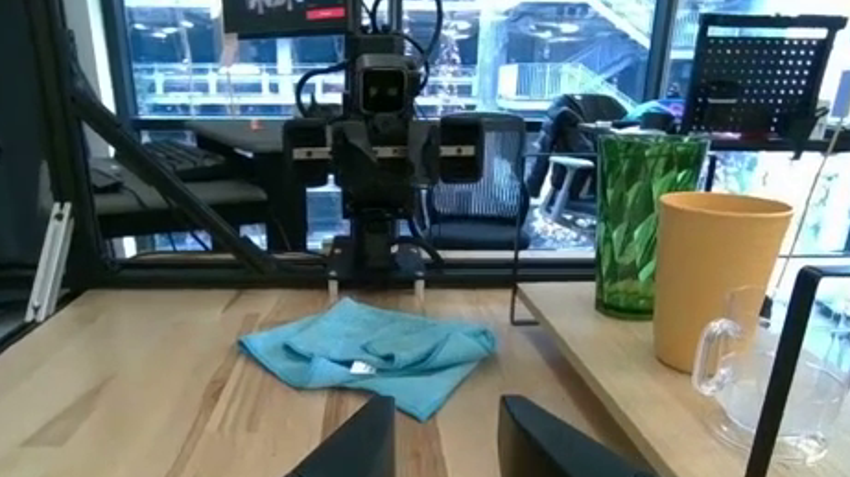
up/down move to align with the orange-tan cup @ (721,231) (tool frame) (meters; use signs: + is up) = -0.03
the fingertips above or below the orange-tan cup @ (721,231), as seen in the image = below
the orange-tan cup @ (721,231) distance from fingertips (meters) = 0.36
